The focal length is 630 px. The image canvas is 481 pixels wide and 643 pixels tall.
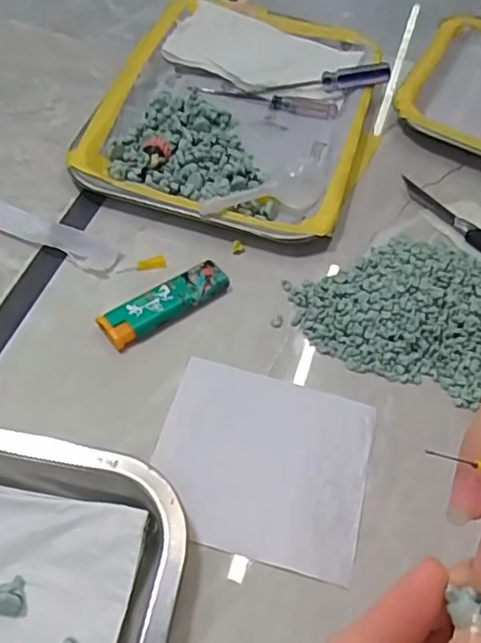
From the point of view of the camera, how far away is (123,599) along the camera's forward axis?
0.282 m

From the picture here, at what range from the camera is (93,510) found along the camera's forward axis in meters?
0.299

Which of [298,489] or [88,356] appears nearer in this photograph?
[298,489]

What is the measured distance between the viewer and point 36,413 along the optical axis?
338 mm

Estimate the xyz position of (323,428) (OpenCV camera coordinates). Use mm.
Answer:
(45, 58, 343)

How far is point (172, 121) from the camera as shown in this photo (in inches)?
18.71

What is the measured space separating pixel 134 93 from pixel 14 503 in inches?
12.68

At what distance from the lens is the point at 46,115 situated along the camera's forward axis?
0.480m

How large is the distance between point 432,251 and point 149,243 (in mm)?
187

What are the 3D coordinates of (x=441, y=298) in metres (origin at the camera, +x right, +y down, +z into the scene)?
(0.122, -0.014, 0.380)

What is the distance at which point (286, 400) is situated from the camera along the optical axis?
35.3 cm

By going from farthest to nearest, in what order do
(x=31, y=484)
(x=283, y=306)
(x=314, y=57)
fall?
(x=314, y=57) > (x=283, y=306) > (x=31, y=484)

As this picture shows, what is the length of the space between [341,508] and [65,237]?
0.234m

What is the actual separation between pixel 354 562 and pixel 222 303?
0.166 metres

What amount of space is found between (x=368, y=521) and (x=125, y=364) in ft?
0.506

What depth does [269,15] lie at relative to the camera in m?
0.562

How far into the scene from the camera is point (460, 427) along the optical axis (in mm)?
352

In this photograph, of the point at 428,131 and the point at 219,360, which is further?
the point at 428,131

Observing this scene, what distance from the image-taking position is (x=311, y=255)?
0.418 meters

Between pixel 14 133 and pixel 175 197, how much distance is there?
14.2cm

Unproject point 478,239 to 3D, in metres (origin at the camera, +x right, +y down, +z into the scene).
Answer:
(0.164, -0.056, 0.429)

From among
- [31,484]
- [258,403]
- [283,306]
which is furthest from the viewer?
[283,306]

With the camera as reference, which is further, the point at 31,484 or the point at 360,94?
the point at 360,94
